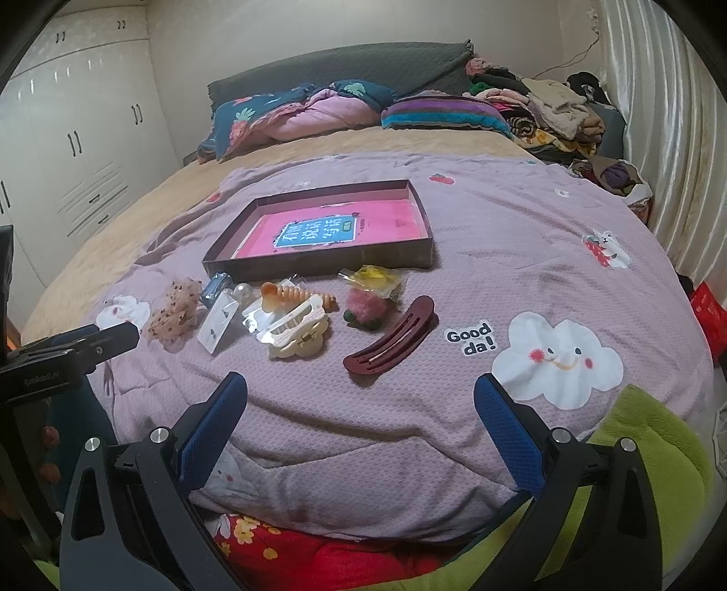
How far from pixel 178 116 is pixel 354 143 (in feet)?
7.839

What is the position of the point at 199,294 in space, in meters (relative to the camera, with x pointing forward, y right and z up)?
(0.306, -0.201, 0.005)

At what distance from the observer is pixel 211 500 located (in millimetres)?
217

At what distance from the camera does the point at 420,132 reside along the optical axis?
1036 mm

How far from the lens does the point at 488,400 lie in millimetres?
99

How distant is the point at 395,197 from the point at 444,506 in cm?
47.7

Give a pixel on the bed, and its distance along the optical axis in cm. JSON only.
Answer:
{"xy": [136, 214], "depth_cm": 85.8}

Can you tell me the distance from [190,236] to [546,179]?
82.4 cm

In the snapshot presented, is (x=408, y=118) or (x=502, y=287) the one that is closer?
(x=502, y=287)

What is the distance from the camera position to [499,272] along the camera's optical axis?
0.300 m

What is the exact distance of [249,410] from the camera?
22.2 cm

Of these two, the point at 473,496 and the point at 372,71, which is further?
the point at 372,71

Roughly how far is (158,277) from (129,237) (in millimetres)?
482

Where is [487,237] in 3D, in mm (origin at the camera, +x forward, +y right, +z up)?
(359, 177, 86)

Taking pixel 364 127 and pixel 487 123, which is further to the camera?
pixel 364 127

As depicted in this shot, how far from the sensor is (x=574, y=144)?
115.4 cm

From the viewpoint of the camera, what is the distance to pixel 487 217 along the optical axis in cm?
40.1

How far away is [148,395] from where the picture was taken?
233 mm
